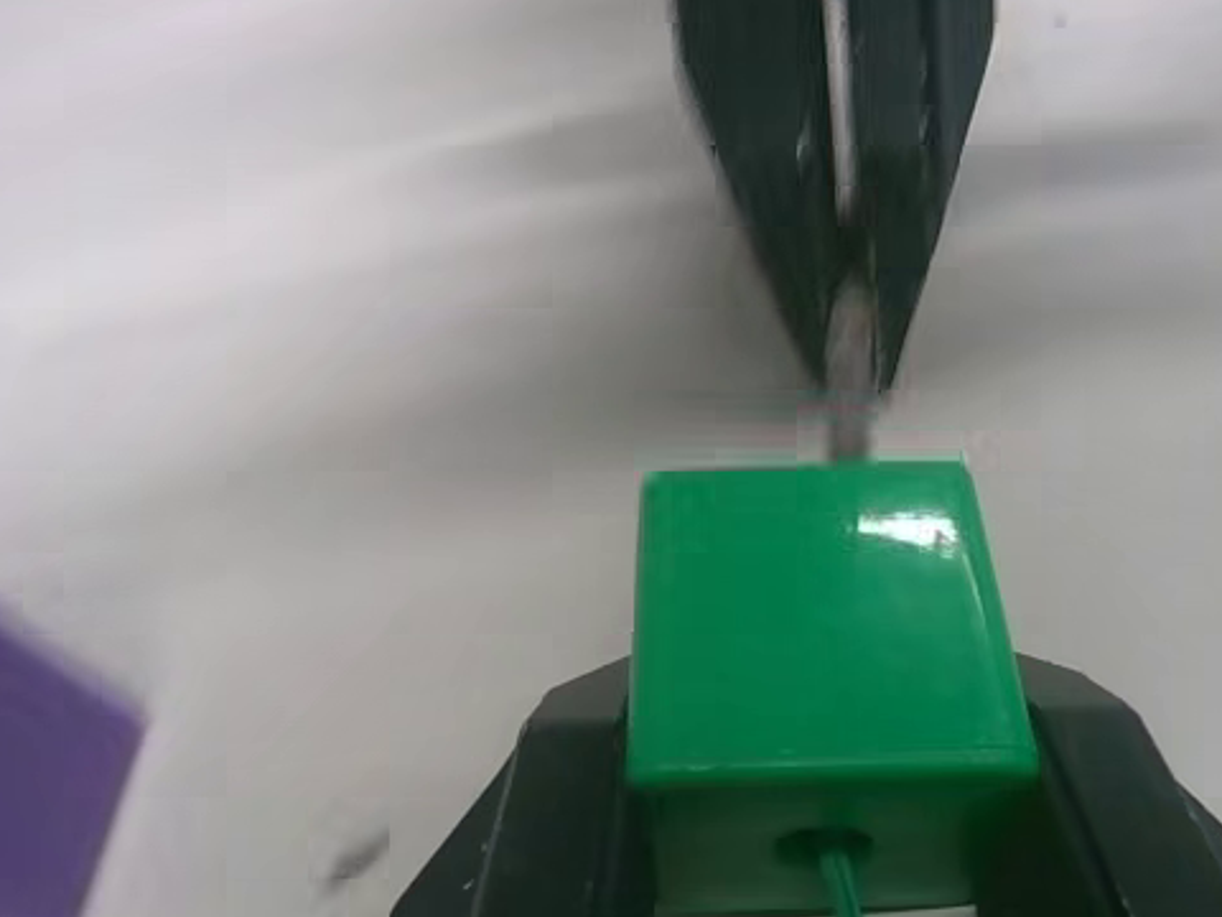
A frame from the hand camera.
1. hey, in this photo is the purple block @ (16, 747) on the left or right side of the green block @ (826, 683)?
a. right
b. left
b
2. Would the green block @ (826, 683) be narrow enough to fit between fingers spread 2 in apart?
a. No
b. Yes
b
